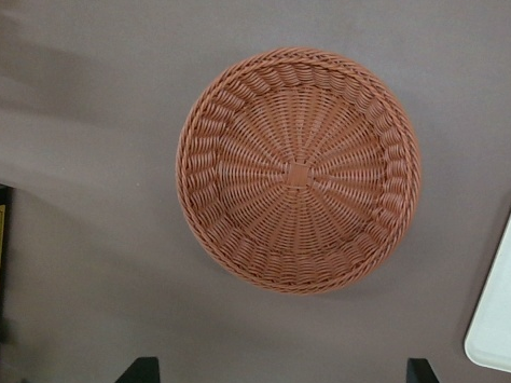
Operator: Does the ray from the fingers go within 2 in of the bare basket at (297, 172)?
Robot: no
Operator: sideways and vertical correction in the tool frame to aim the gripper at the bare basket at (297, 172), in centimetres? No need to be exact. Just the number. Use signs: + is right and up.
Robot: -1, 6
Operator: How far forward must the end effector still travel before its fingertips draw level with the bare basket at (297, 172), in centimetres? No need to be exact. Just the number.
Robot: 39
